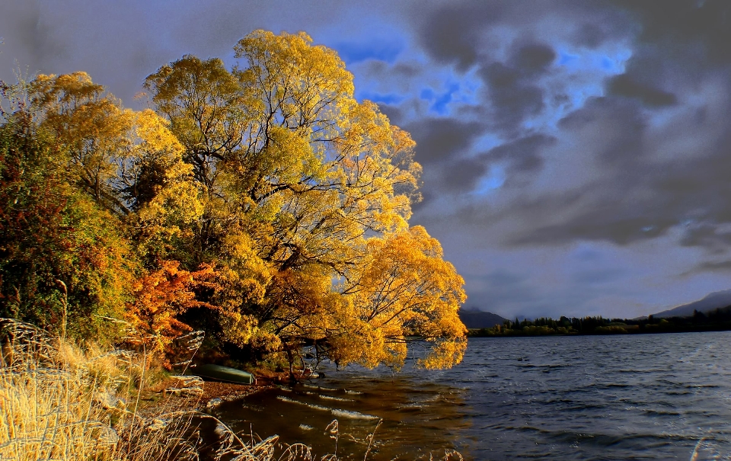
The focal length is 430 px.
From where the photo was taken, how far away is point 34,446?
445 centimetres

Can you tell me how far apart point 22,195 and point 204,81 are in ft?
37.1

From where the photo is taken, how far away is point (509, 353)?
162ft

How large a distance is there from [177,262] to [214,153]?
6569 millimetres

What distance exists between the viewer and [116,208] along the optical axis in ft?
64.5

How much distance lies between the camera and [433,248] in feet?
65.9

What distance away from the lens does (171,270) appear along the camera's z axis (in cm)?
1595

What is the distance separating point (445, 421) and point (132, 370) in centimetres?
940

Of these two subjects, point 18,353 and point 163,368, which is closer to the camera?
point 18,353

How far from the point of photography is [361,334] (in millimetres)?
18766

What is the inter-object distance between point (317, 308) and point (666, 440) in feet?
42.4

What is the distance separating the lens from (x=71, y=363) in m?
7.84

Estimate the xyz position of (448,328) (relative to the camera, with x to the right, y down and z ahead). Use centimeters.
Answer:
(376, 440, 1945)

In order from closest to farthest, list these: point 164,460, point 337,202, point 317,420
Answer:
point 164,460 → point 317,420 → point 337,202

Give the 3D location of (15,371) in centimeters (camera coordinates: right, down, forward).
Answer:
(-597, 240, 736)

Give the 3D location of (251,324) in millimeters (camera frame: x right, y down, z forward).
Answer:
(-5039, 4180, 19078)

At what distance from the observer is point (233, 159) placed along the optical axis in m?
20.5

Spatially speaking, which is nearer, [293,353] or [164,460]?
[164,460]

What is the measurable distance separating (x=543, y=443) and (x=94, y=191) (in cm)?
1910

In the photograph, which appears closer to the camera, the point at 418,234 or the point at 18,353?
the point at 18,353

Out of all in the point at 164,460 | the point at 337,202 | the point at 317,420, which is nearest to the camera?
the point at 164,460

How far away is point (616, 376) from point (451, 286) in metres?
12.6

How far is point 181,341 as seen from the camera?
1741 centimetres
